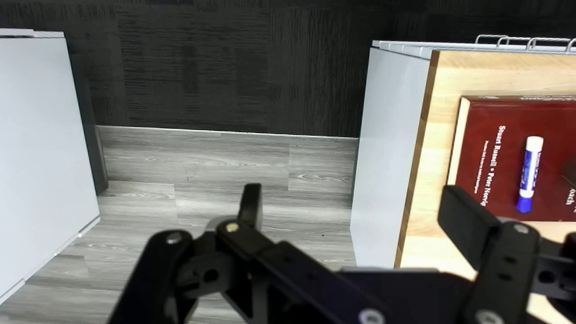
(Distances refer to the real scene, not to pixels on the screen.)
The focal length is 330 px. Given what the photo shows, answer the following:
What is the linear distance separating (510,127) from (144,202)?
1583 mm

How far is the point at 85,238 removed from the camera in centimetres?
174.2

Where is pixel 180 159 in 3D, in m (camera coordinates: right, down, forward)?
(-0.513, -0.015, 1.545)

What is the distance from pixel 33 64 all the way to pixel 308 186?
1157mm

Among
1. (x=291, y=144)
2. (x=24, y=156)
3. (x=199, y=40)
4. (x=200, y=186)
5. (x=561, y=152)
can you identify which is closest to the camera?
(x=561, y=152)

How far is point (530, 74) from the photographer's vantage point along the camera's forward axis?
1.609 feet

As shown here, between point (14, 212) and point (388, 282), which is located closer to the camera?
point (388, 282)

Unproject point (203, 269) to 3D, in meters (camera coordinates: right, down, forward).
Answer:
(-0.029, 0.036, 0.112)

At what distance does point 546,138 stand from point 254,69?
1093 millimetres

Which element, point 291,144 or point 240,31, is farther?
point 291,144

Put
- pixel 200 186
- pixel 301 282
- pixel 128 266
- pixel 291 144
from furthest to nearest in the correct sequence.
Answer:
pixel 128 266 > pixel 200 186 > pixel 291 144 > pixel 301 282

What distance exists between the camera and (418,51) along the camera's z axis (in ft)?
2.02

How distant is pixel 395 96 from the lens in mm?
763

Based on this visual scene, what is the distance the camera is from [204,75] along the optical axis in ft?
4.58

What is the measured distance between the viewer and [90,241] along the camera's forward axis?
1.75 metres

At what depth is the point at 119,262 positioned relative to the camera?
1787mm

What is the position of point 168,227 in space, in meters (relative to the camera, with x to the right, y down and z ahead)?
(-0.623, 0.334, 1.689)

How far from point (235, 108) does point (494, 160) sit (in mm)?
1110

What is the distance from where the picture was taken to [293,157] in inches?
59.41

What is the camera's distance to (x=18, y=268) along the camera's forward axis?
1118 millimetres

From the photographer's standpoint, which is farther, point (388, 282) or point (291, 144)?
point (291, 144)

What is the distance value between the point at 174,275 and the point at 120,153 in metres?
1.65

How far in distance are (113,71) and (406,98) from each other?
4.164 ft
